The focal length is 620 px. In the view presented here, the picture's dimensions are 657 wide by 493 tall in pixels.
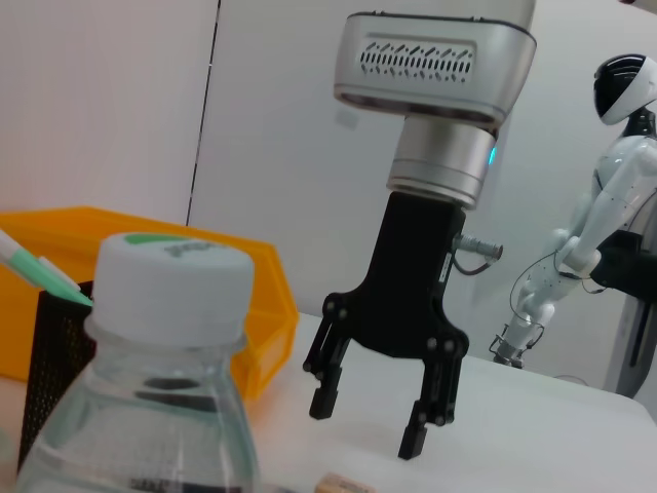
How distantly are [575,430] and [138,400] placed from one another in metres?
0.541

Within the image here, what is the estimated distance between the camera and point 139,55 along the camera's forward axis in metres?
0.667

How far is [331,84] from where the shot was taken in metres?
0.806

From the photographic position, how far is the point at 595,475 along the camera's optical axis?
491 millimetres

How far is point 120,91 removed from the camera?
0.651m

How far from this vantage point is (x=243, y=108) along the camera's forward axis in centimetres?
83.4

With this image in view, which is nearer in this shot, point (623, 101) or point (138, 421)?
point (138, 421)

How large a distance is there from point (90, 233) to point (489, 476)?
0.395 metres

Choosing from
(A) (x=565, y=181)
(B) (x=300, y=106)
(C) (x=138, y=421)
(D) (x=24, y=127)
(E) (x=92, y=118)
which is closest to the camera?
(C) (x=138, y=421)

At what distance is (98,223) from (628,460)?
1.661 ft

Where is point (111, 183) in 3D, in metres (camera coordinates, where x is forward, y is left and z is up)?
(0.672, 0.225, 0.070)

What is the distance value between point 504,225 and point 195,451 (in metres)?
2.447

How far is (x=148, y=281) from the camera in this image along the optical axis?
0.120 meters

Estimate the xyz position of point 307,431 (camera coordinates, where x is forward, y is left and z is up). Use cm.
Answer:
(47.2, 1.1, -13.8)

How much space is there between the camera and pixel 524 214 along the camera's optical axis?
2437mm

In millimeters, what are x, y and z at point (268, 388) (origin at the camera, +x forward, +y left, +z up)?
(542, 46, -121)

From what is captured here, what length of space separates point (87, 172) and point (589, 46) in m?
2.188

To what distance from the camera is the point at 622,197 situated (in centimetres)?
171.8

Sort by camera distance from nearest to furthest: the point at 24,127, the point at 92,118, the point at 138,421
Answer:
the point at 138,421 < the point at 24,127 < the point at 92,118

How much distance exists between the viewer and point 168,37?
2.350 ft

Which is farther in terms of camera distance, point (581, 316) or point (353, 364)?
point (581, 316)

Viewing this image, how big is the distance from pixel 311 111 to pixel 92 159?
0.298 m

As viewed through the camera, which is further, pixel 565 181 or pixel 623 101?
pixel 565 181
